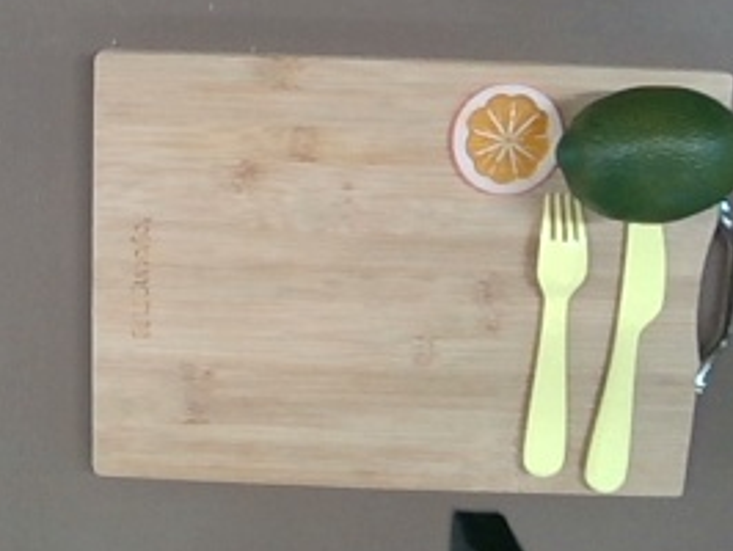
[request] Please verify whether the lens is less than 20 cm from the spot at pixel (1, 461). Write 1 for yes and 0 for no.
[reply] 0
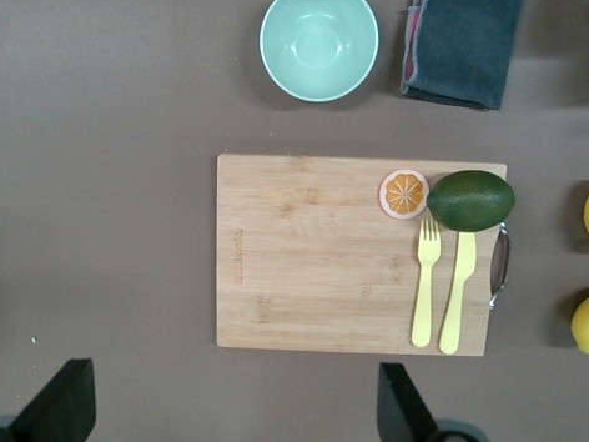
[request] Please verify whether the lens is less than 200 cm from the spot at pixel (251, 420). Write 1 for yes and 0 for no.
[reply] 1
